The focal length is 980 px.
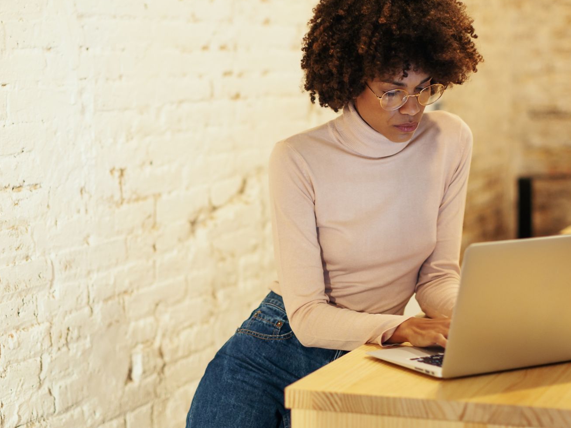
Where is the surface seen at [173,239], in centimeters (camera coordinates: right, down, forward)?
(-31, 7, 266)

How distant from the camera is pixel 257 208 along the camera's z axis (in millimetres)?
3100

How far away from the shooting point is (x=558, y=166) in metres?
5.58

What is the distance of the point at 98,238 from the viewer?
237 cm

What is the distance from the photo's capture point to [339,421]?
4.94 feet

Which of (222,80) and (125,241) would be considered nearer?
(125,241)

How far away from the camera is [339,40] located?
7.04 ft

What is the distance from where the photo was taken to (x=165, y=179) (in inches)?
104

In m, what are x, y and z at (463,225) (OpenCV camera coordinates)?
(0.89, 0.06, 4.88)

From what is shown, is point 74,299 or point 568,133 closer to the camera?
point 74,299

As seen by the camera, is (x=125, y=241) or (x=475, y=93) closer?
(x=125, y=241)

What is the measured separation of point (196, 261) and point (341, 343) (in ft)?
3.05

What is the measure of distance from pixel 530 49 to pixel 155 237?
140 inches

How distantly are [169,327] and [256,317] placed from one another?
22.5 inches

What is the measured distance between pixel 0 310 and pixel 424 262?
0.95m

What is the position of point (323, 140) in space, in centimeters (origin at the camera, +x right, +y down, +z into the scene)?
(8, -16, 215)

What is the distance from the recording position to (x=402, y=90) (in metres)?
2.08

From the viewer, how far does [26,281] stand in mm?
2152

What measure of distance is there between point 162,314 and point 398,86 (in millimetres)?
963

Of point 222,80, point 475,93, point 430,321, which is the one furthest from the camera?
point 475,93

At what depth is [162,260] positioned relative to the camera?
2.62m

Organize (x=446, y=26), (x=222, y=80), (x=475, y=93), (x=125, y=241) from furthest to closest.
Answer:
(x=475, y=93), (x=222, y=80), (x=125, y=241), (x=446, y=26)

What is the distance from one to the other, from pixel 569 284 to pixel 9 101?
1.25m
